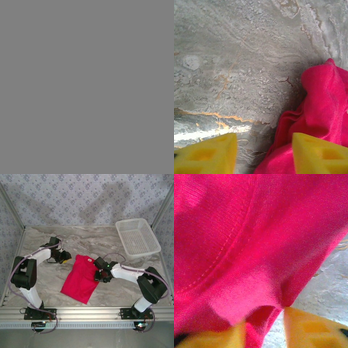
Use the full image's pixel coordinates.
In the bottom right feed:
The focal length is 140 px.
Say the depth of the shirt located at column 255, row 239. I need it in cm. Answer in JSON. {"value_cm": 8.5}
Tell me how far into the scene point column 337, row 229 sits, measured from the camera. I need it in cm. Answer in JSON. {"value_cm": 7.0}
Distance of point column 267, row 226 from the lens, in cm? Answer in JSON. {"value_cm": 8.2}
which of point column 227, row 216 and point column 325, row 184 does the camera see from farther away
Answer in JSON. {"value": "point column 227, row 216"}
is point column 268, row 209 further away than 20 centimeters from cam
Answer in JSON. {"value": false}
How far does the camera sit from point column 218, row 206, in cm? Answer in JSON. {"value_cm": 8.7}
